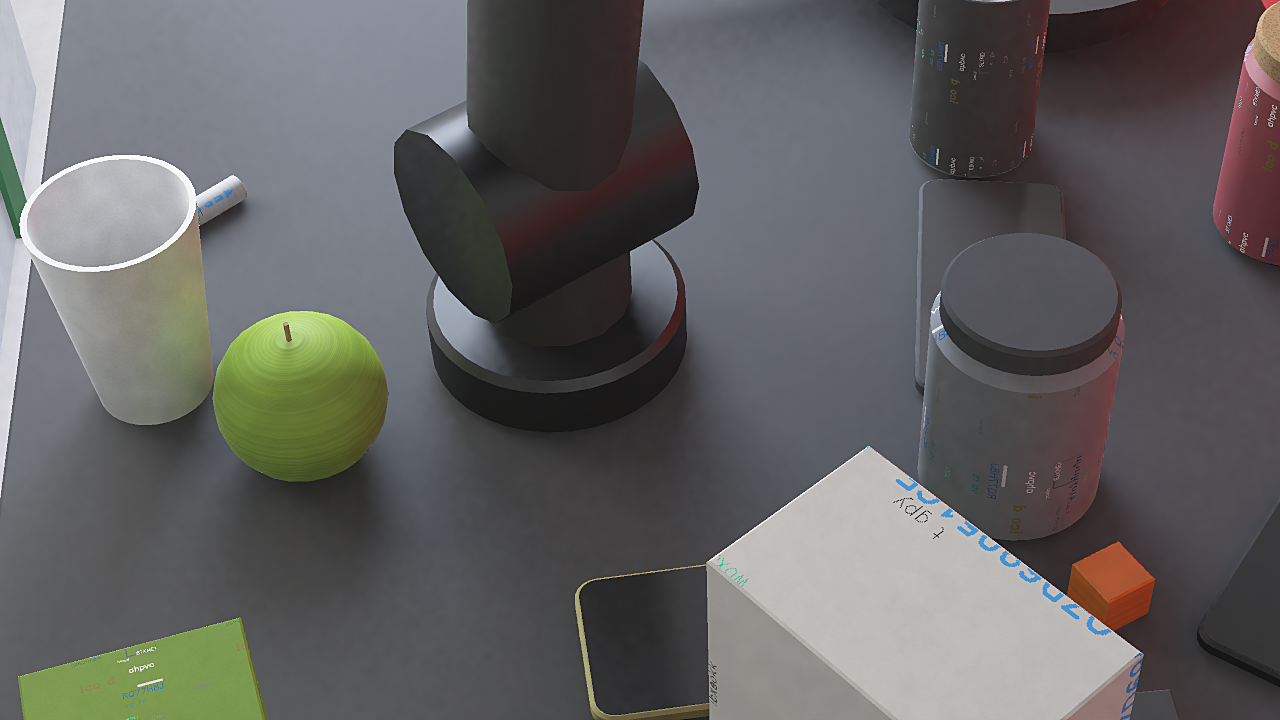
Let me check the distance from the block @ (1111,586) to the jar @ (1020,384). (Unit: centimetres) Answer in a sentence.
The real-world distance between the block @ (1111,586) and the jar @ (1020,384) is approximately 10.0 centimeters.
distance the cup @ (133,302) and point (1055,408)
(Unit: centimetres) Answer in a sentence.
The Euclidean distance from the cup @ (133,302) to point (1055,408) measures 41.1 centimeters.
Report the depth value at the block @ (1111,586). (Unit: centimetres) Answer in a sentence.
From the lens, the block @ (1111,586) is about 92.1 centimeters away.
